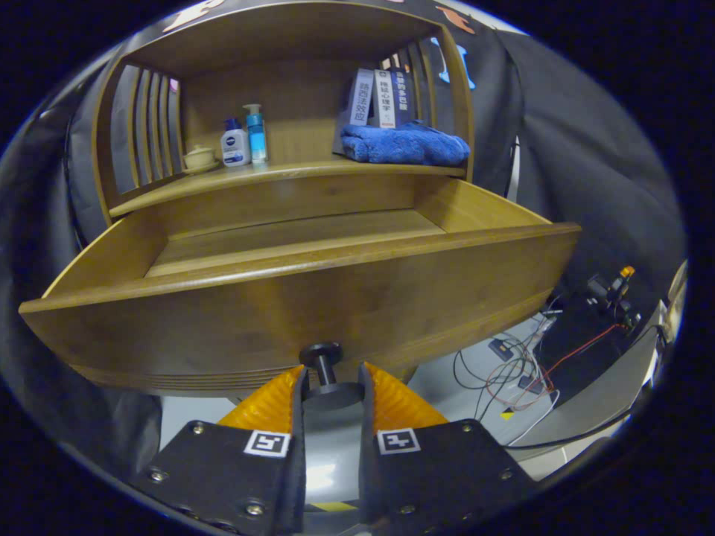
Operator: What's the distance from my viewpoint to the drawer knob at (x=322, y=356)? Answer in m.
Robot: ~0.133 metres.
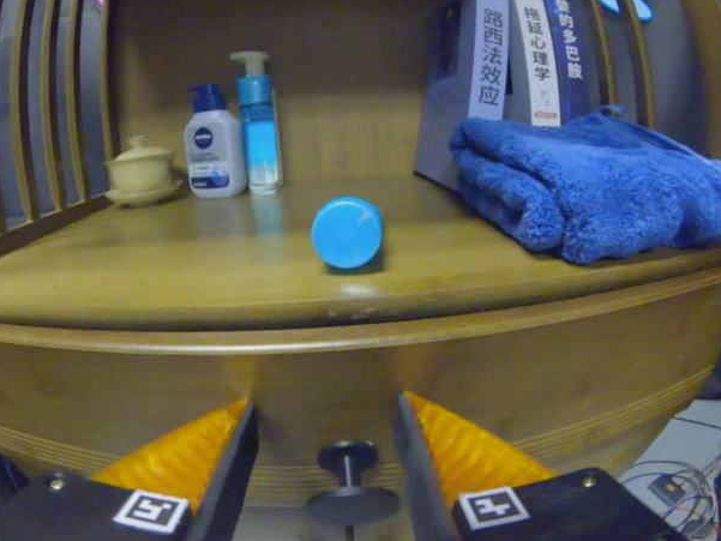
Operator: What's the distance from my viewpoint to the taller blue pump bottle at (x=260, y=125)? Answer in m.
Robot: ~0.373 metres.
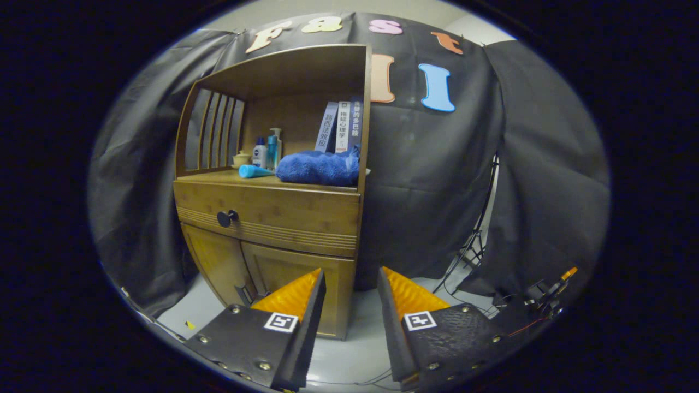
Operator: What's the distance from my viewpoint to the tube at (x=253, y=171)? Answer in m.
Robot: ~0.365 metres.
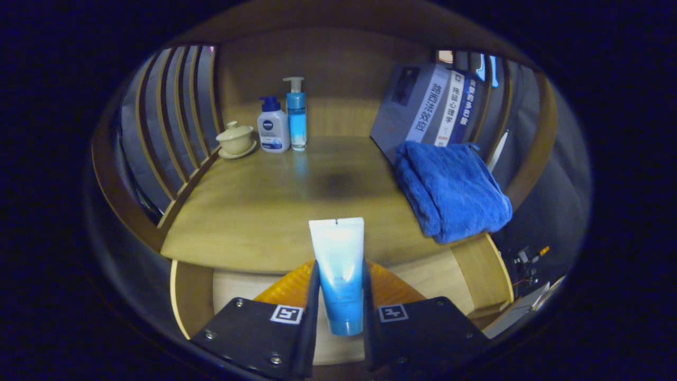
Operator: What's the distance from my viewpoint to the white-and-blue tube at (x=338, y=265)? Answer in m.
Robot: ~0.118 metres.
